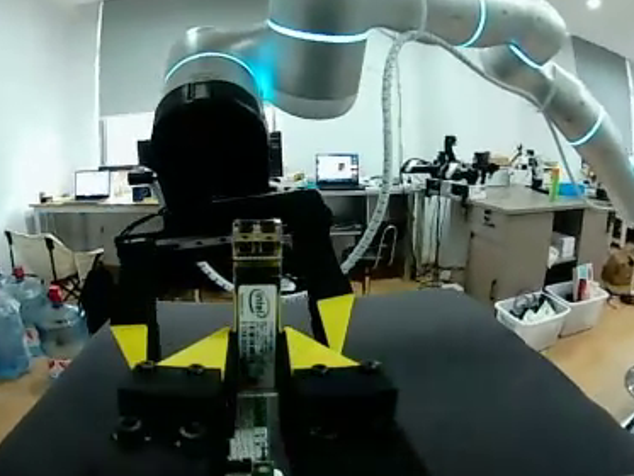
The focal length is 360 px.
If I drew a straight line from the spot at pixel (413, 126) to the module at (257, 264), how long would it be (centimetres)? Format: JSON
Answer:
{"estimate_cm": 317.3}
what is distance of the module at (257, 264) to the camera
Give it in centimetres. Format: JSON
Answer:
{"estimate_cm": 10.2}
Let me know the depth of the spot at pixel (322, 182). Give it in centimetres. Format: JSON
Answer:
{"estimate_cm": 277.6}
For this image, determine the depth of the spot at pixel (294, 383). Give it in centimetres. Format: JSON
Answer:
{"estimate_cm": 8.6}
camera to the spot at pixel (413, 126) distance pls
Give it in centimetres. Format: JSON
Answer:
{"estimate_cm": 298.8}
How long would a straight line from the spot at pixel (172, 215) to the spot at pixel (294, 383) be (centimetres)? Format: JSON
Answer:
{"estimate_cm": 16.6}
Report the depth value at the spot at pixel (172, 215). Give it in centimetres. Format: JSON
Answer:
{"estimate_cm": 21.7}
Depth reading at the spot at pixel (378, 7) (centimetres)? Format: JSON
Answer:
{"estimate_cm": 27.8}
